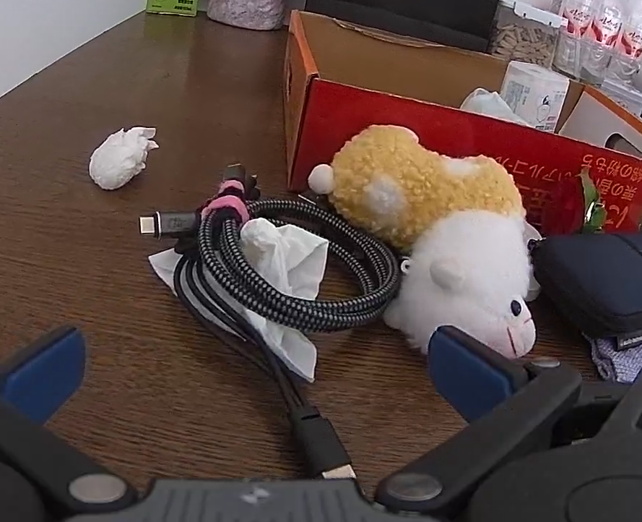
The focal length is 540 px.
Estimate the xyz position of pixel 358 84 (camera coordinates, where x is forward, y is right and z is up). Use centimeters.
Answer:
(49.8, 3.8, 16.7)

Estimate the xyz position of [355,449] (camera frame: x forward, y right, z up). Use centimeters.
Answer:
(18.1, 1.3, -6.6)

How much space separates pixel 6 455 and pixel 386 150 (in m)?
0.223

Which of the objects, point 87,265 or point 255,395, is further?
point 87,265

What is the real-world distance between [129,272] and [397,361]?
12.1cm

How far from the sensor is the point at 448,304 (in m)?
0.205

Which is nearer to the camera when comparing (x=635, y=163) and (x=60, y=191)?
(x=60, y=191)

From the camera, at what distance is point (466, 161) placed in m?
0.258

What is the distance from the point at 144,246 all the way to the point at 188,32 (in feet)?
1.451

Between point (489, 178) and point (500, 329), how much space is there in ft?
0.258

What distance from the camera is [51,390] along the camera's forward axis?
10.7cm

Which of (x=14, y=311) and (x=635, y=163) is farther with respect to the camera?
(x=635, y=163)

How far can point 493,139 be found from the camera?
11.74 inches

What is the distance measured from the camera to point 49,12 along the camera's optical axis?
737mm

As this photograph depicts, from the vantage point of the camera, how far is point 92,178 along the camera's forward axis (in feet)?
0.894

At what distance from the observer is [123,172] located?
268mm

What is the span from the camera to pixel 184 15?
0.664 meters

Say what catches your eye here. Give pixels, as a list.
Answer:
- coiled cable (290, 270)
